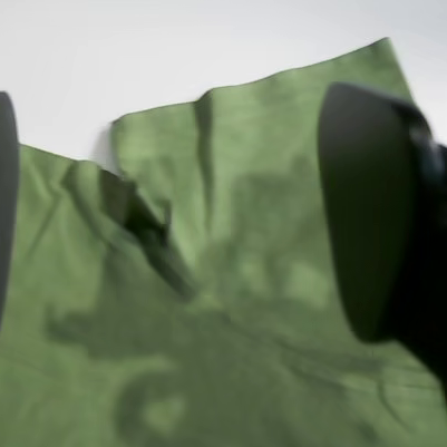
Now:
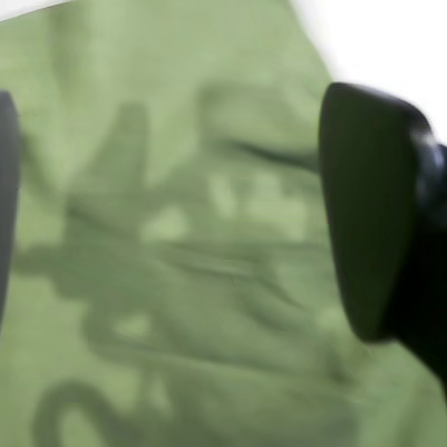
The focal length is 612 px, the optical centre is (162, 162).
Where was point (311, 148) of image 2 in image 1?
hidden
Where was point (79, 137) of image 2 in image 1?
[205, 228]
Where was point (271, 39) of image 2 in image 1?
hidden
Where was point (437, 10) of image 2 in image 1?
out of view
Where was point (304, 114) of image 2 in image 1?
hidden
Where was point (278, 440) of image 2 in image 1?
out of view
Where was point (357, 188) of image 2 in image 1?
on the gripper
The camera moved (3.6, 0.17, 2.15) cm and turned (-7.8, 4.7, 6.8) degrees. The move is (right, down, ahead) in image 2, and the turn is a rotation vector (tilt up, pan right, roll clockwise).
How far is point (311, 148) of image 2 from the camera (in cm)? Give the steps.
In image 1: hidden, so can't triangulate
Depth ~ 30.0 cm
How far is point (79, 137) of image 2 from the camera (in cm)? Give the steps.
In image 1: (205, 228)
Lens distortion: small
Without the rotation = (205, 228) rotated by (7.8, -4.7, -6.8) degrees = (157, 142)
Shift in x = 157 - 79 = 78 px
Pixels from centre = 157 - 162 = -5 px
Depth = (focal length * move right - pixels from centre * move ahead) / shift = (612 * 3.6 - (-5) * 2.15) / 78 = (2203.2 - (-10.75)) / 78 = 2213.95 / 78 = 28.4 cm
